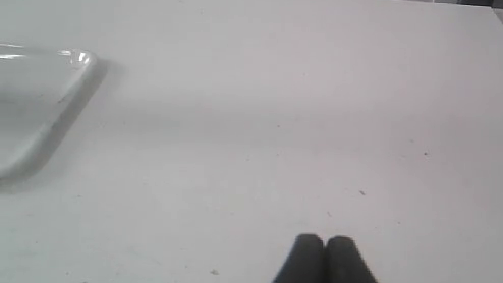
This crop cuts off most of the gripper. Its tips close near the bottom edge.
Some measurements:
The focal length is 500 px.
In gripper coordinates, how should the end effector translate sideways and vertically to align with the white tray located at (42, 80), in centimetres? left: 24.7; down: 3.6
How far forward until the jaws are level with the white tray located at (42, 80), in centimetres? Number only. 34.2
